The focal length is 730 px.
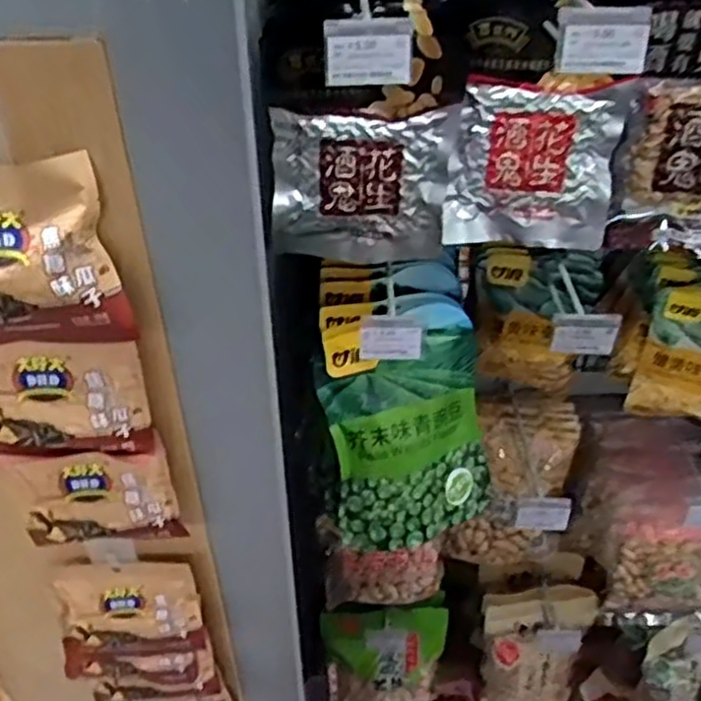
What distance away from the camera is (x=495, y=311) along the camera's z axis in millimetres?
847

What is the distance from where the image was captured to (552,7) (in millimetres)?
630

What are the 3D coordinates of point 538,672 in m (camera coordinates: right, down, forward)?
(0.304, 0.523, 1.196)

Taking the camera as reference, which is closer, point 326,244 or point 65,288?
point 65,288

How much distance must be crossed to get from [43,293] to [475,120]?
1.458 ft

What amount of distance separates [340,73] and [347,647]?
2.962 ft

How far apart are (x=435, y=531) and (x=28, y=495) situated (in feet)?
1.393

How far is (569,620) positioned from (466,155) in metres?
0.782

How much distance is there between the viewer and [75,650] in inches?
24.18

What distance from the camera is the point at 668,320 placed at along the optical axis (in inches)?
30.30

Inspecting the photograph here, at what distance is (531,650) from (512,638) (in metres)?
0.034

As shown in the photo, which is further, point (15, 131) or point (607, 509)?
point (607, 509)

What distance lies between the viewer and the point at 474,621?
1.324 m

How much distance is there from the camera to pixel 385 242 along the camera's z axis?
27.33 inches

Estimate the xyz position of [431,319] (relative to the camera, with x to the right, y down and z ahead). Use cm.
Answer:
(8.0, -3.1, 72.7)

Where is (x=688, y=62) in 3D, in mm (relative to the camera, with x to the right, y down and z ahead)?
(298, -254, 653)

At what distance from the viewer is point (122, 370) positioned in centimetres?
43.4

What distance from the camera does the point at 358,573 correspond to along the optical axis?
955mm

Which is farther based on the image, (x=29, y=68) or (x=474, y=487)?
(x=474, y=487)

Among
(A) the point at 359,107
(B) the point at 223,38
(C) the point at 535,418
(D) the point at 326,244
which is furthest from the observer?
(C) the point at 535,418

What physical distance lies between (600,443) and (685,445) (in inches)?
4.36

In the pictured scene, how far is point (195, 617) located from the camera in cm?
60.2

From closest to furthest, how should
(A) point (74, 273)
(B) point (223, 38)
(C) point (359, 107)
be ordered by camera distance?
(B) point (223, 38), (A) point (74, 273), (C) point (359, 107)
